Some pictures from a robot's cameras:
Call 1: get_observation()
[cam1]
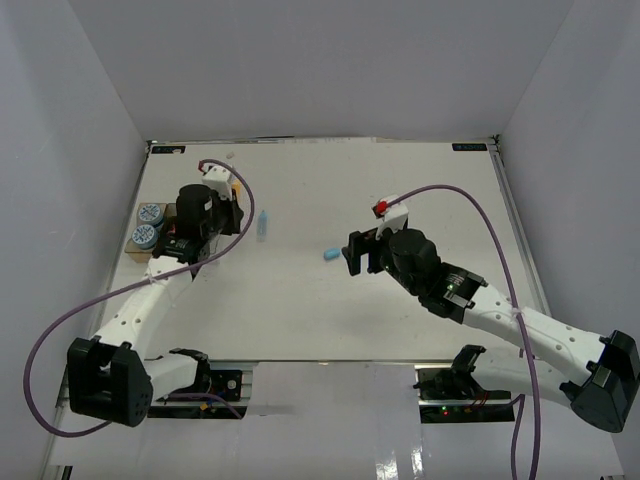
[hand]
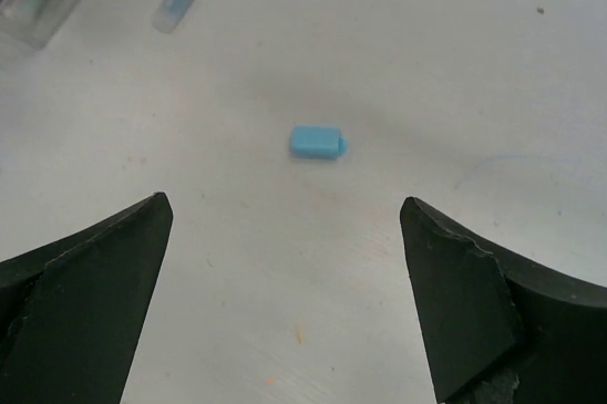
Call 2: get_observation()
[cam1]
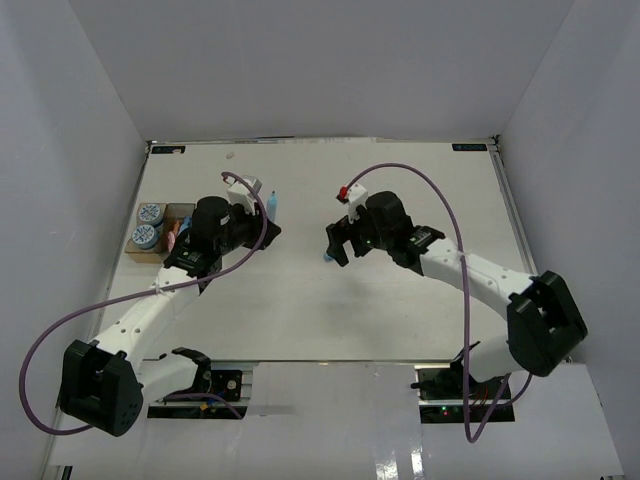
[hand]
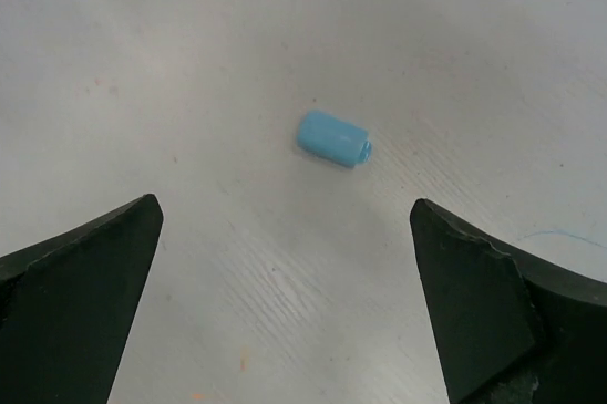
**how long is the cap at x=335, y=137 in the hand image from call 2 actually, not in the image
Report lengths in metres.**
0.046

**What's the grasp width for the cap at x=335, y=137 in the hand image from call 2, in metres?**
0.025

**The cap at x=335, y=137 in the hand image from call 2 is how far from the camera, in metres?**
0.260

